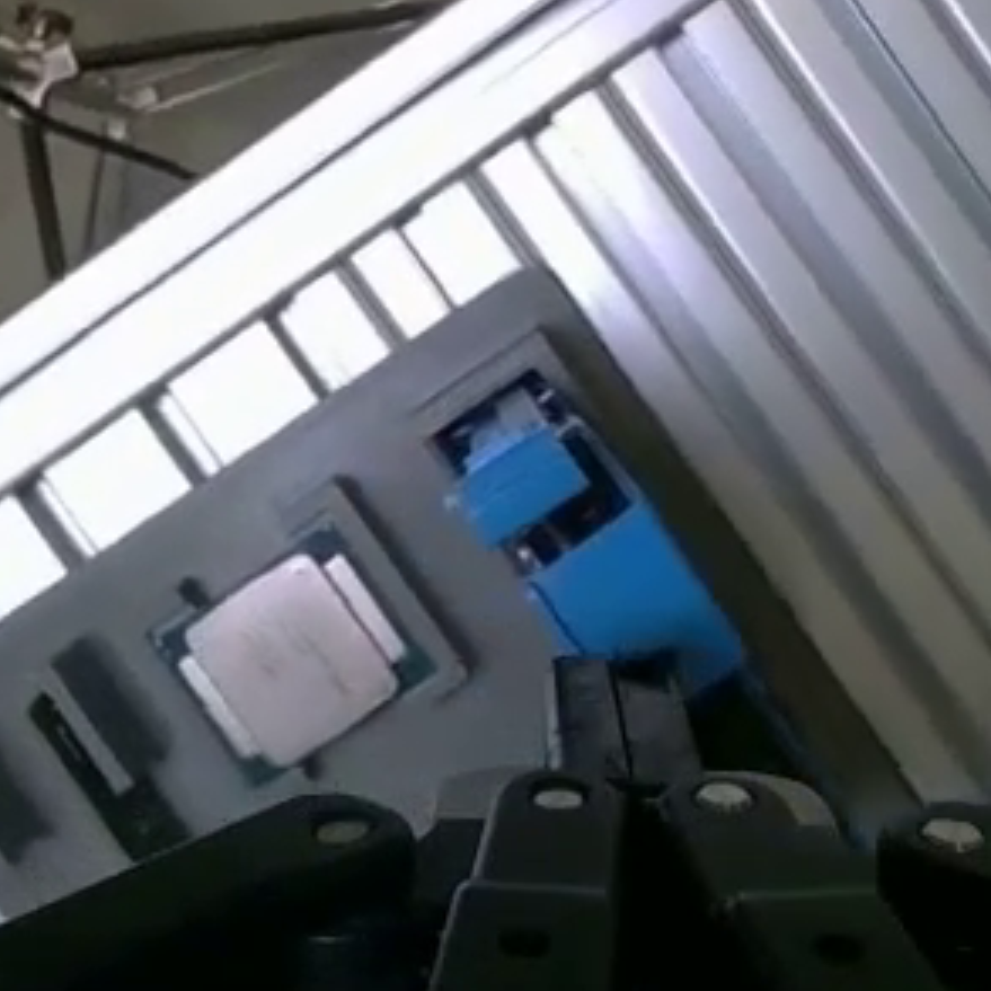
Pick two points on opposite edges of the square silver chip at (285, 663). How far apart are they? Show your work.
True size ≈ 4.3 cm
Edge pixels: (236, 589), (334, 735)
Apparent size = √((334 − 236)² + (735 − 589)²) = 176 px
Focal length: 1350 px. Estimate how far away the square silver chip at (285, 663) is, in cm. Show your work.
Depth = focal length × true size ÷ apparent size = 1350 × 4.3 ÷ 176 = 33.0 cm
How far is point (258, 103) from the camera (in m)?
1.082
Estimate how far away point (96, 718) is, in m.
0.323
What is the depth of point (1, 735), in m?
0.330
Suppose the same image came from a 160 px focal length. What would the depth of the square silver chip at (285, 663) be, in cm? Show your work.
Depth = focal length × true size ÷ apparent size = 160 × 4.3 ÷ 176 = 3.9 cm
